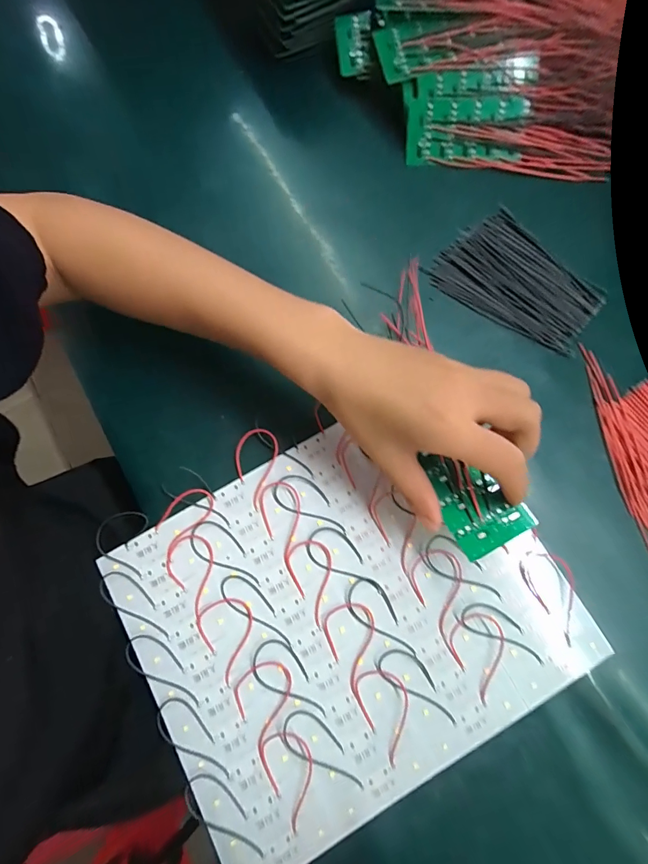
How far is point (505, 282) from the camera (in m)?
0.33
